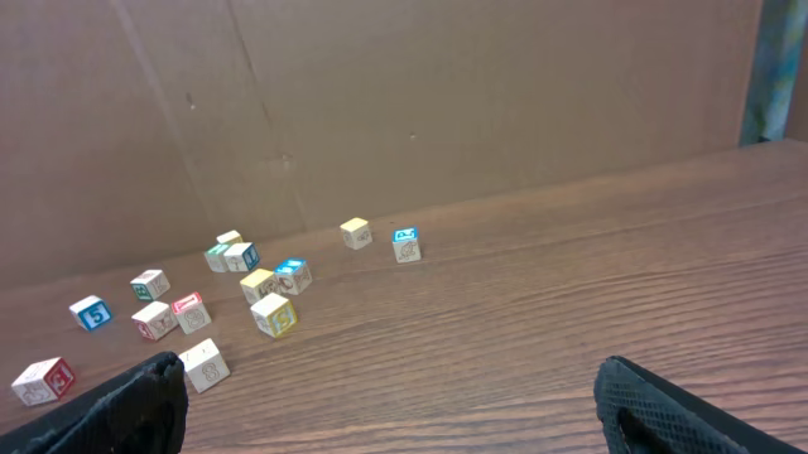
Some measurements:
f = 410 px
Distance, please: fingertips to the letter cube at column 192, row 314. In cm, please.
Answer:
About 43.1 cm.
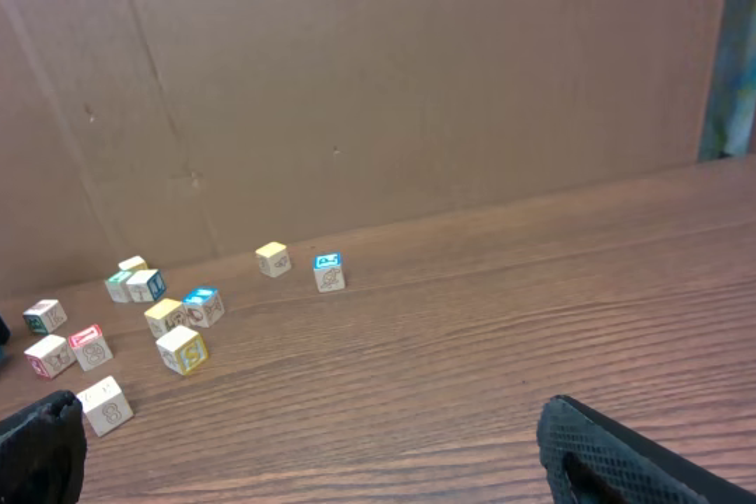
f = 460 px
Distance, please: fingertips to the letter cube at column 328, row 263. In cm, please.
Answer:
About 39.1 cm.
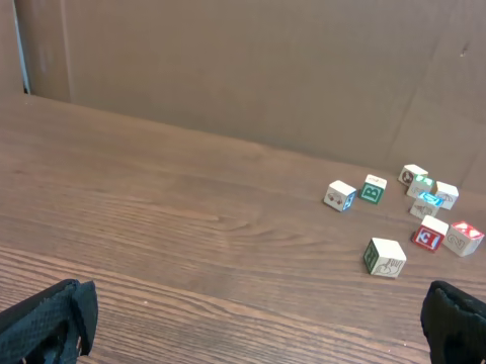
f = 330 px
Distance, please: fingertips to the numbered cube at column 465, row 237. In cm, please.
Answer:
About 41.3 cm.
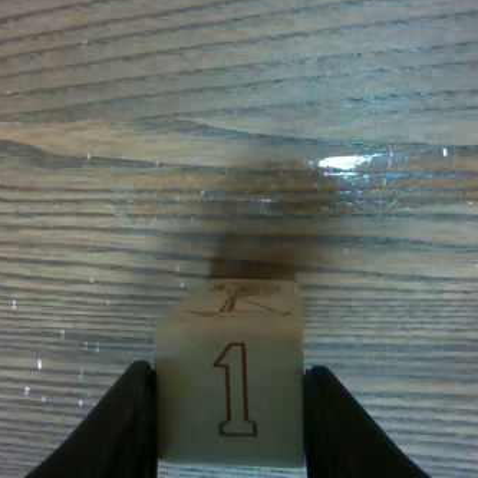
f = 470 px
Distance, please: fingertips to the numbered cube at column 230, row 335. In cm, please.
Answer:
About 1.6 cm.
